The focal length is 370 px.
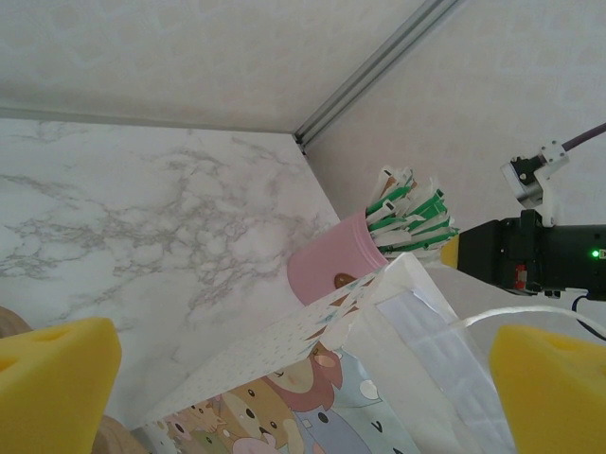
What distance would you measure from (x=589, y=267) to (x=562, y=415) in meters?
0.270

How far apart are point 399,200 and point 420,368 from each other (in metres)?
0.212

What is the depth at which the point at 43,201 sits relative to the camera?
37.5 cm

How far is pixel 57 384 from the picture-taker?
7.3cm

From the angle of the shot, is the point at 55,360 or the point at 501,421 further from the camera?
the point at 501,421

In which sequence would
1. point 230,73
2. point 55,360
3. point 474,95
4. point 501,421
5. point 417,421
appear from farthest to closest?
point 474,95 → point 230,73 → point 417,421 → point 501,421 → point 55,360

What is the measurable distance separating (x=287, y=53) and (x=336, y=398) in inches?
20.50

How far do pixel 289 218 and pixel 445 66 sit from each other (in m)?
0.378

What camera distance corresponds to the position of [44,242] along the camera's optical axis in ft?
1.172

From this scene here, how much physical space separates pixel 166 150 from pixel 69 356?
484mm

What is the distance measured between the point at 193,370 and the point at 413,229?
0.310 metres

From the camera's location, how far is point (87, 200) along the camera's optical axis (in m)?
0.408

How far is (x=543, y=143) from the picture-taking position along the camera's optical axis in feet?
1.866

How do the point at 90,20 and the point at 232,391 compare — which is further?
the point at 90,20

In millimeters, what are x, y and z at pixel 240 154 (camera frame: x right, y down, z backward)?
(-104, -119, -624)

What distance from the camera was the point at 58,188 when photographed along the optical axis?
39.2 cm

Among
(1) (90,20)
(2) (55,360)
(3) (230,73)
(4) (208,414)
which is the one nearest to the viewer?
(2) (55,360)

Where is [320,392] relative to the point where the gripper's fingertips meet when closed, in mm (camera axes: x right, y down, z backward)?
(8, 50, -81)

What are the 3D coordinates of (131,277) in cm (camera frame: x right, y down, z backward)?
(-18.3, 5.6, -39.6)

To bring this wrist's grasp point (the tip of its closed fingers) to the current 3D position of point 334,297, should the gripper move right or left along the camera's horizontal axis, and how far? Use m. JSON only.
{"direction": "right", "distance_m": 0.022}

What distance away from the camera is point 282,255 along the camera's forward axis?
1.868 ft

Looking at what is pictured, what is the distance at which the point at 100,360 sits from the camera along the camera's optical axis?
88mm

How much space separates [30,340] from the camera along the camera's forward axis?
7.7 centimetres

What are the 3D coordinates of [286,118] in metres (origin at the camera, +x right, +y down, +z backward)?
(-0.031, -0.216, -0.750)

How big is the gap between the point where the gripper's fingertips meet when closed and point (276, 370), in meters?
0.103

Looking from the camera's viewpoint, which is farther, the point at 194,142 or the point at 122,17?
the point at 194,142

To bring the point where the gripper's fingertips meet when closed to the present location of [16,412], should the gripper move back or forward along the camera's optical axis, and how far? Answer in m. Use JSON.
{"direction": "back", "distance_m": 0.032}
